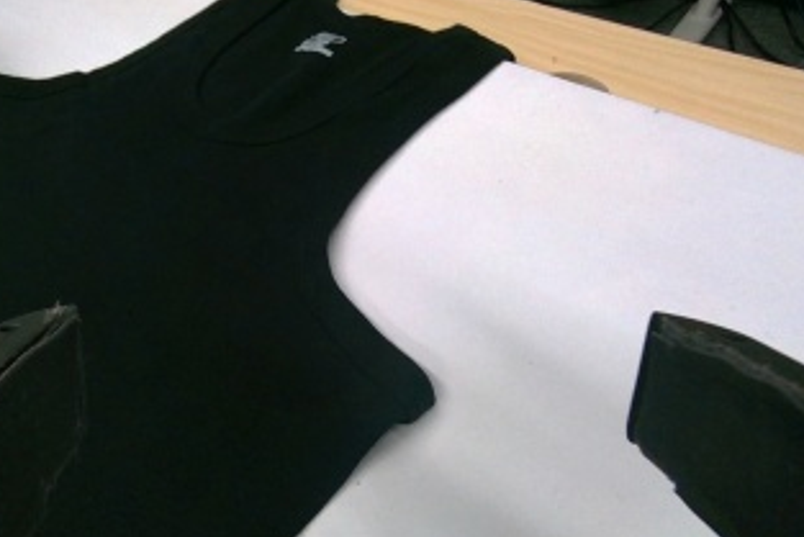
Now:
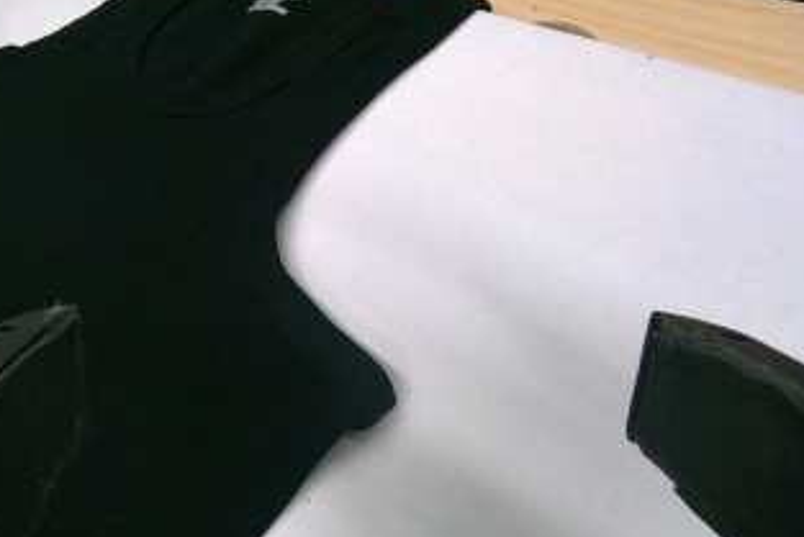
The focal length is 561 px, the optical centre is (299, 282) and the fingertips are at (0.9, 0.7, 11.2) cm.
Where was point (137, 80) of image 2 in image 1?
[195, 109]
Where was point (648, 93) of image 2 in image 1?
[655, 143]
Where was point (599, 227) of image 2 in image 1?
[610, 258]
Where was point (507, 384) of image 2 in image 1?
[526, 395]
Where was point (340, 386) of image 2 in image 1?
[387, 386]
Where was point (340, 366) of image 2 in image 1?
[387, 369]
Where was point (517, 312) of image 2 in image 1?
[537, 332]
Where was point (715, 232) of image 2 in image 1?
[711, 267]
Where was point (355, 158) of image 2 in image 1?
[397, 187]
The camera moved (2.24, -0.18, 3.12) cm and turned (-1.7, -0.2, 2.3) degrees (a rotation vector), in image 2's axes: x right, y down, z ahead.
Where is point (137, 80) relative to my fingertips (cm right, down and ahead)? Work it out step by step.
Match in image 1: (195, 109)
Lens distortion: small
Corrected for the turn = (195, 109) rotated by (1.7, 0.2, -2.3) degrees = (189, 95)
Parallax in x = 189 − 137 = 52 px
Pixels from centre = 189 − 299 = -110 px
Depth = (focal length × move right − pixels from centre × move ahead) ÷ parallax = (561 × 2.24 − (-110) × 3.12) ÷ 52 = (1256.64 − (-343.2)) ÷ 52 = 1599.84 ÷ 52 = 30.8 cm
Right of the camera ≈ -9.0 cm
Down from the camera ≈ -11.2 cm
From the fingertips = (right, down, depth) − fingertips = (-9.0, -11.2, 30.8) − (0.9, 0.7, 11.2) = (-9.9, -11.9, 19.6) cm
Between the fingers? no
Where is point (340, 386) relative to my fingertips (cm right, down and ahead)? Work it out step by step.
Match in image 1: (387, 386)
Lens distortion: small
Corrected for the turn = (387, 386) rotated by (1.7, 0.2, -2.3) degrees = (392, 365)
Parallax in x = 392 − 340 = 52 px
Pixels from centre = 392 − 299 = 93 px
Depth = (focal length × move right − pixels from centre × move ahead) ÷ parallax = (561 × 2.24 − 93 × 3.12) ÷ 52 = (1256.64 − 290.16) ÷ 52 = 966.48 ÷ 52 = 18.6 cm
Right of the camera = (x − centre x) × depth ÷ focal length = (340 − 299) × 18.6 ÷ 561 = 1.4 cm
Down from the camera = (y − centre y) × depth ÷ focal length = (386 − 282) × 18.6 ÷ 561 = 3.4 cm
From the fingertips = (right, down, depth) − fingertips = (1.4, 3.4, 18.6) − (0.9, 0.7, 11.2) = (0.5, 2.7, 7.4) cm
Between the fingers? no
